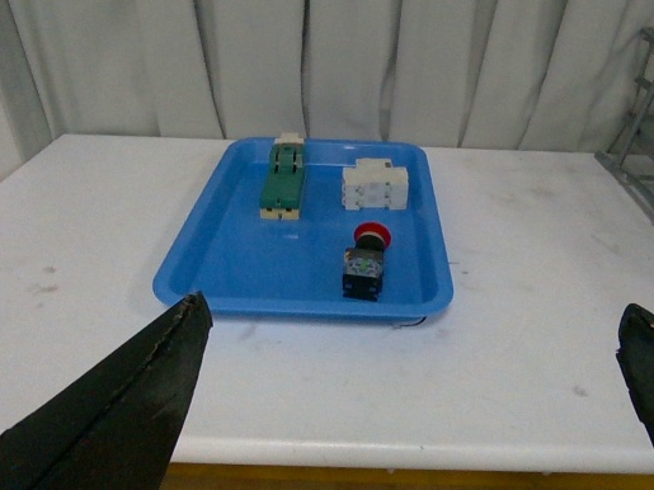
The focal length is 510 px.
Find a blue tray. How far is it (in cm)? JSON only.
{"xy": [252, 264], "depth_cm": 51.5}
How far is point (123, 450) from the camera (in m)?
0.072
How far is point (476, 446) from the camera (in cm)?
35.5
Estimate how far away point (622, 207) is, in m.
0.629
